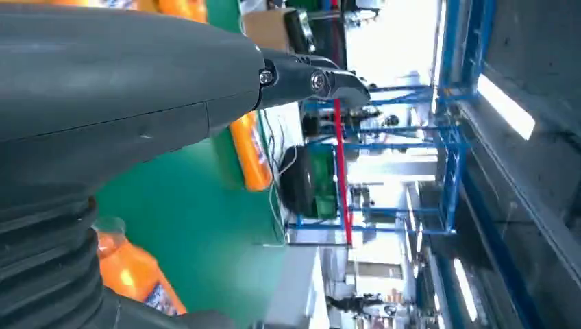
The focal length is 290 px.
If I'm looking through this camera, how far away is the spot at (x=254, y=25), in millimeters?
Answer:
I'd estimate 847 mm.
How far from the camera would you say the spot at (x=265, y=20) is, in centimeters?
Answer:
Roughly 84.3 cm from the viewpoint.
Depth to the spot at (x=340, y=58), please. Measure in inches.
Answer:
The spot at (x=340, y=58) sits about 75.8 in away.
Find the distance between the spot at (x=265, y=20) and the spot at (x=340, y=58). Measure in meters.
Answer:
The distance is about 1.184 m.
